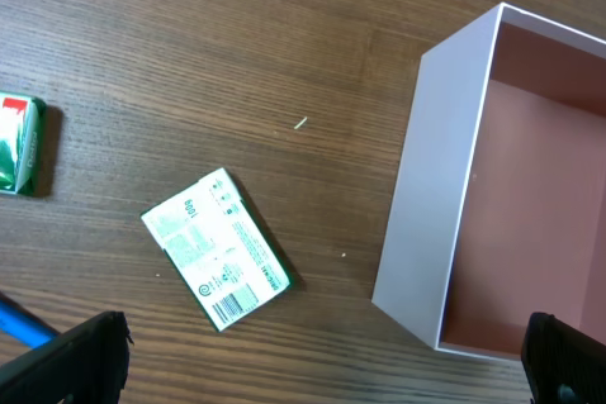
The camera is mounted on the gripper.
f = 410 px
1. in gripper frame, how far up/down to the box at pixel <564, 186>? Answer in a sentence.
Shift 0.077 metres down.
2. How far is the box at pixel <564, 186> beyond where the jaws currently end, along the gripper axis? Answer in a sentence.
The box at pixel <564, 186> is 0.235 metres ahead.
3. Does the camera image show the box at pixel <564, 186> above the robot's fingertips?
Yes.
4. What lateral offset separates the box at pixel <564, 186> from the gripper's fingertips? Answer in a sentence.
I'd say 0.197 metres to the right.
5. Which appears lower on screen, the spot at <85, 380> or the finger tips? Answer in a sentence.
In the photo, the spot at <85, 380> appears lower than the finger tips.
